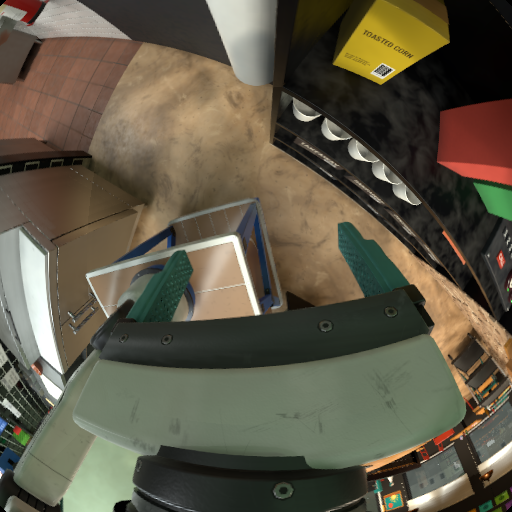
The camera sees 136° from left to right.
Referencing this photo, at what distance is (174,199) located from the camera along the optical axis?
1.259m

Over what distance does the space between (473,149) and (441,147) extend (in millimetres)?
92

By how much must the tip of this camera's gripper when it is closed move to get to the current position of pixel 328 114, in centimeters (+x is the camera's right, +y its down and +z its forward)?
(12.1, -23.6, 14.7)

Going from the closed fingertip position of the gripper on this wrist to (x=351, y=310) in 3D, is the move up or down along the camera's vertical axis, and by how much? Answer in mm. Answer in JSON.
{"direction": "down", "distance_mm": 22}

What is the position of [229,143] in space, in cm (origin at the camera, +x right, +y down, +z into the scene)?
(-15.3, -64.9, 112.1)

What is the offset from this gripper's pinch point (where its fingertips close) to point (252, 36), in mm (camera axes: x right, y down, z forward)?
(-8, -276, 21)

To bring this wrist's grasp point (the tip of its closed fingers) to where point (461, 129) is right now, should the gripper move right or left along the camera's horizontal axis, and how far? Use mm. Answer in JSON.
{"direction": "right", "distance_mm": 373}

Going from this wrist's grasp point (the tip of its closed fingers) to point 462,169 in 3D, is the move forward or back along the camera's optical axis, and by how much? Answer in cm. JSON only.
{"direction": "forward", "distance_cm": 10.9}

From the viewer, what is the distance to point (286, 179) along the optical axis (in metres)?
1.186

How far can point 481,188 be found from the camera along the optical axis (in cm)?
28.6

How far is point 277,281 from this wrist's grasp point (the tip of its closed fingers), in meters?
1.130

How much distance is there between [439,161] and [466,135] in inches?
3.60

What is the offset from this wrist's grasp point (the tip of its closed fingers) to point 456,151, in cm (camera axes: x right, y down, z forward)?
(36.8, -18.8, 8.8)

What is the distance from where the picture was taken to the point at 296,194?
3.986 feet

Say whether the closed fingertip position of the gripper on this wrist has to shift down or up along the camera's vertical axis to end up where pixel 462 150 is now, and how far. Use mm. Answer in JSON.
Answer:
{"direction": "up", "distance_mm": 184}

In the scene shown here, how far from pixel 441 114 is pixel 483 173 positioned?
15.2 centimetres

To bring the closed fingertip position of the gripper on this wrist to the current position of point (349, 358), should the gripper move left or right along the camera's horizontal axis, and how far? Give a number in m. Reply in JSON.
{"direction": "right", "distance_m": 0.020}

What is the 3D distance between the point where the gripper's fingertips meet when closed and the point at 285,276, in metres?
1.286

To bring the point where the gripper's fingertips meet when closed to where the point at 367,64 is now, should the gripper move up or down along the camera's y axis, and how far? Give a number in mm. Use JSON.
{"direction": "up", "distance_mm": 305}

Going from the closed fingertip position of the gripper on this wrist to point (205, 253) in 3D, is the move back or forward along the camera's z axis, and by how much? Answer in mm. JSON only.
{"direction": "forward", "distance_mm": 328}
